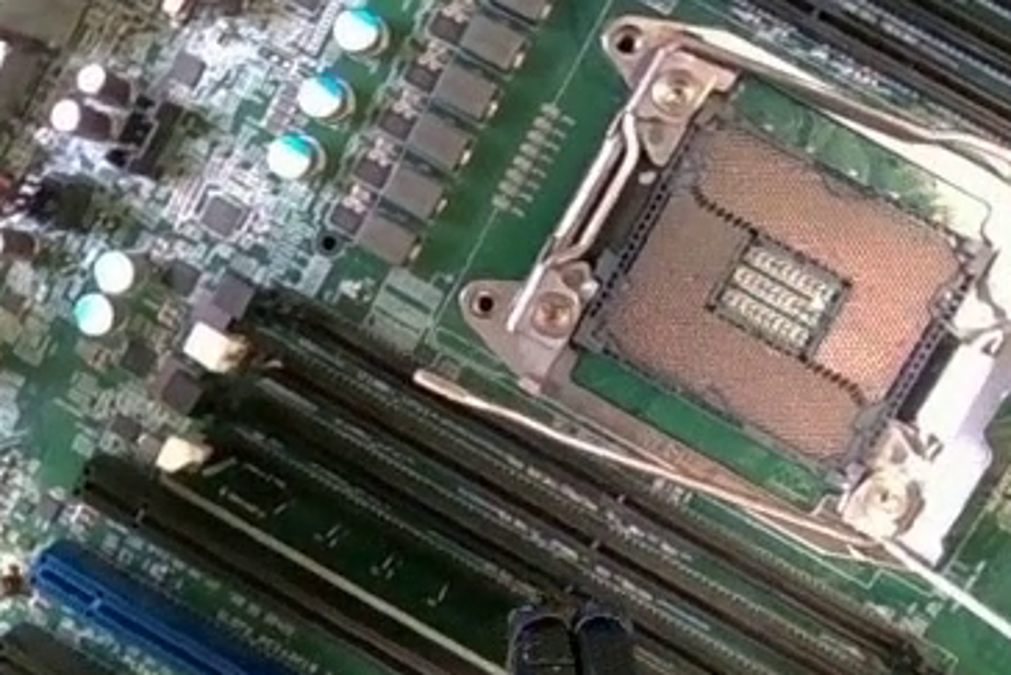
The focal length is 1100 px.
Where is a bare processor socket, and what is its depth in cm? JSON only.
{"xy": [770, 287], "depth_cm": 20.3}
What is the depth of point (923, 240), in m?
0.20
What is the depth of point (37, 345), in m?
0.22
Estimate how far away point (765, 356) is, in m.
0.20
